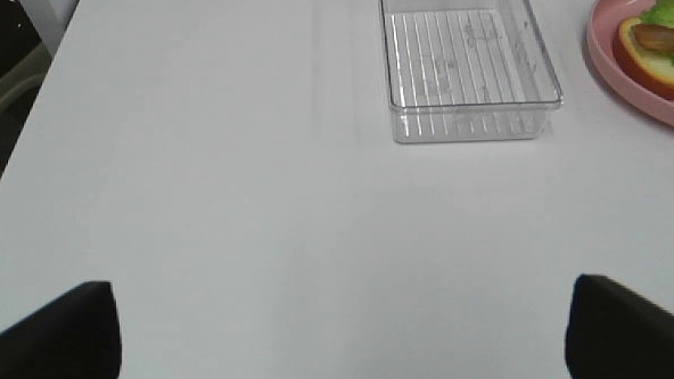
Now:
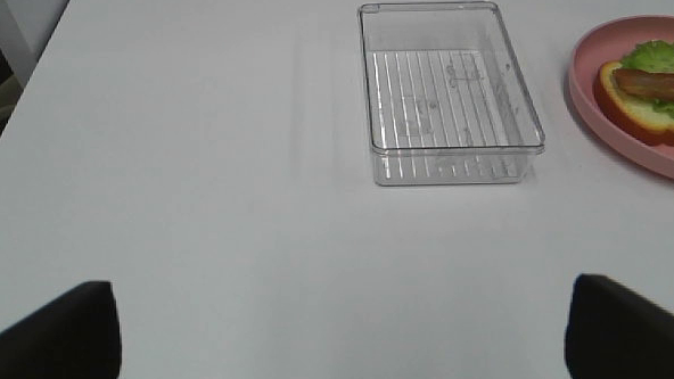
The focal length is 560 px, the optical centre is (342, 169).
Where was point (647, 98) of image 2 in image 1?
[665, 53]
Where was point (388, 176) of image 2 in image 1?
[407, 134]
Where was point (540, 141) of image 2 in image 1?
[557, 97]
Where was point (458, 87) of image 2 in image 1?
[476, 46]
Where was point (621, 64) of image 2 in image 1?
[640, 19]
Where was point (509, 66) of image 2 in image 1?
[527, 24]
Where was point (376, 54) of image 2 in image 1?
[394, 15]
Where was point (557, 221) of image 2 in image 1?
[573, 175]
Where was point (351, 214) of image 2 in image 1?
[371, 171]
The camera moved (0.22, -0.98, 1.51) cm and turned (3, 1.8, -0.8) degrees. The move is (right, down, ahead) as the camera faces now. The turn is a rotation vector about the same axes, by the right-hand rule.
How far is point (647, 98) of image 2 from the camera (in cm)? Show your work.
In image 1: (665, 53)
Lens distortion: small
With the camera's turn undone = (665, 53) rotated by (-3, -1.8, 0.8) degrees = (641, 89)
Shift in y = 89 - 98 = -9 px, too small to triangulate
Depth by eye ~ 48.6 cm
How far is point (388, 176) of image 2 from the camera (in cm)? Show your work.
In image 1: (407, 134)
Lens distortion: small
With the camera's turn undone = (407, 134) rotated by (-3, -1.8, 0.8) degrees = (389, 164)
Shift in y = 164 - 176 = -12 px
Pixels from centre = 164 - 169 = -5 px
Depth = (focal length * move down - pixels from centre * move ahead) / shift = (560 * (-0.98) - (-5) * 1.51) / (-12) = (-548.8 - (-7.55)) / (-12) = -541.25 / (-12) = 45.1 cm
